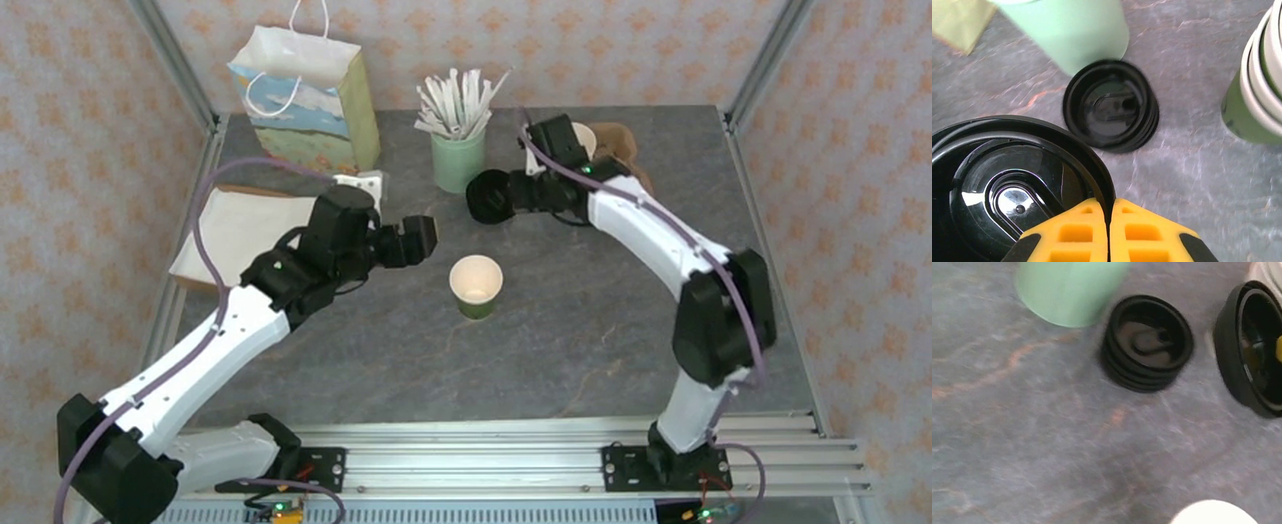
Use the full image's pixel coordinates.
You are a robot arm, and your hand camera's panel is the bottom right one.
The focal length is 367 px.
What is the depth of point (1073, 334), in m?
0.387
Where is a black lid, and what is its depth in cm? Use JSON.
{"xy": [1258, 346], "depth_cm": 26.5}
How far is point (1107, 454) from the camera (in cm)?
34.9
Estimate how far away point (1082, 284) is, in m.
0.333
